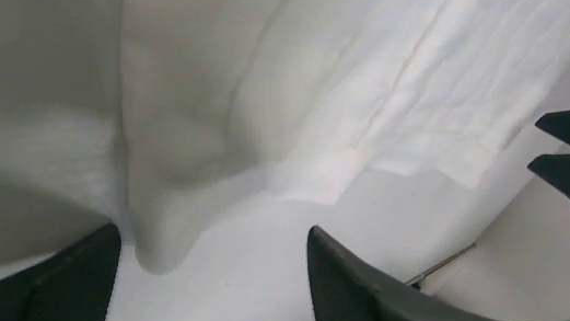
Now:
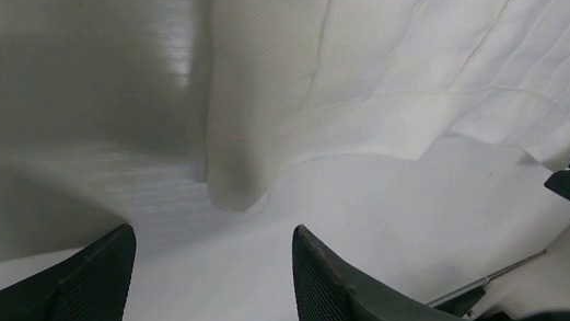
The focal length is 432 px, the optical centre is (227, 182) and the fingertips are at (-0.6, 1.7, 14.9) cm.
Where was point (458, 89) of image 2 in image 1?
[366, 142]
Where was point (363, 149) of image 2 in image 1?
[285, 196]
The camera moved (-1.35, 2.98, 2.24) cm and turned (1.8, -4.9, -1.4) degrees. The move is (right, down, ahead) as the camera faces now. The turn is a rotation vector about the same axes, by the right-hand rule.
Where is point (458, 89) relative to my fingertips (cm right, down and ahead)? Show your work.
Match in image 1: (366, 142)
Lens distortion: small
Corrected for the turn = (366, 142) rotated by (-1.8, 4.9, 1.4) degrees = (408, 159)
Disparity in y = 159 − 89 = 70 px
Pixels from centre = 159 − 182 = -23 px
Depth = (focal length × move down − pixels from centre × move ahead) / disparity = (432 × 2.98 − (-23) × 2.24) / 70 = (1287.36 − (-51.52)) / 70 = 1338.88 / 70 = 19.1 cm
Right of the camera ≈ 10.4 cm
Down from the camera ≈ -4.2 cm
Offset = (right, down, depth) − fingertips = (10.4, -4.2, 19.1) − (-0.6, 1.7, 14.9) = (11.0, -5.9, 4.2) cm
Between the fingers? no
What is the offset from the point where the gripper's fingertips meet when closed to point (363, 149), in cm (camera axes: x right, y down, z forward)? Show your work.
Match in image 1: (285, 196)
Lens distortion: small
Corrected for the turn = (285, 196) rotated by (-1.8, 4.9, 1.4) degrees = (323, 212)
Disparity in y = 212 − 149 = 63 px
Pixels from centre = 212 − 182 = 30 px
Depth = (focal length × move down − pixels from centre × move ahead) / disparity = (432 × 2.98 − 30 × 2.24) / 63 = (1287.36 − 67.2) / 63 = 1220.16 / 63 = 19.4 cm
Right of the camera = (x − centre x) × depth / focal length = (363 − 227) × 19.4 / 432 = 6.1 cm
Down from the camera = (y − centre y) × depth / focal length = (149 − 182) × 19.4 / 432 = -1.5 cm
Offset = (right, down, depth) − fingertips = (6.1, -1.5, 19.4) − (-0.6, 1.7, 14.9) = (6.7, -3.2, 4.5) cm
Between the fingers? no
